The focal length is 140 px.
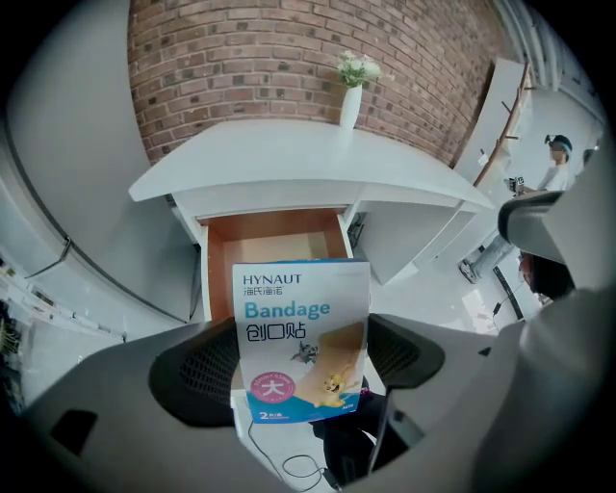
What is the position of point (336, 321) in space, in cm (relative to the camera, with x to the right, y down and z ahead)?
(2.1, 5.2, 9.5)

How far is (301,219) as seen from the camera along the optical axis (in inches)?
12.18

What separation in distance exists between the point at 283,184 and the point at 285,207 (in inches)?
2.08

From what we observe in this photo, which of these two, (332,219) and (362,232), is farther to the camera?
(362,232)

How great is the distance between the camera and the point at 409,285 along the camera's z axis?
889 mm

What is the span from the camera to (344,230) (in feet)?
1.031

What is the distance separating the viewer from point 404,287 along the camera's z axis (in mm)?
880

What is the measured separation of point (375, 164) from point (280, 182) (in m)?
0.168

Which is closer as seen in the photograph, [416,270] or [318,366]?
[318,366]

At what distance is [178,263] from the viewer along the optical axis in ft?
2.087

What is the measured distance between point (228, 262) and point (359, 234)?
0.959m

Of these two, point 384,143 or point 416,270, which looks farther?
point 416,270

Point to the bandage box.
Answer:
(297,309)

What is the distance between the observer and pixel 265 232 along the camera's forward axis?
341 mm

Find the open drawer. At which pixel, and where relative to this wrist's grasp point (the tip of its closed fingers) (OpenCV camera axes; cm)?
[274,236], offset (-9.2, -8.3, 26.3)

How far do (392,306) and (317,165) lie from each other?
950mm

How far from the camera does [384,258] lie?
85.0 cm

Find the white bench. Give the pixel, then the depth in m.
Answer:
(318, 159), 0.185 m

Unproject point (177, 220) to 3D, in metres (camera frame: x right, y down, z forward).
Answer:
(-0.755, -0.161, 0.675)

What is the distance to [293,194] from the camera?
0.226 metres
